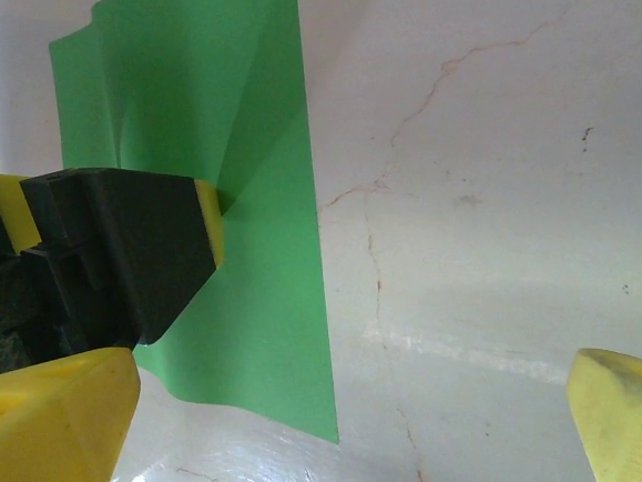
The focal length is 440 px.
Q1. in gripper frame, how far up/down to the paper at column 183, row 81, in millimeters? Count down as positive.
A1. -38

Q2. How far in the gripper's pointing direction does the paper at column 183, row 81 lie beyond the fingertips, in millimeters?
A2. 131

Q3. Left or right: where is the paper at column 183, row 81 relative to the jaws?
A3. left

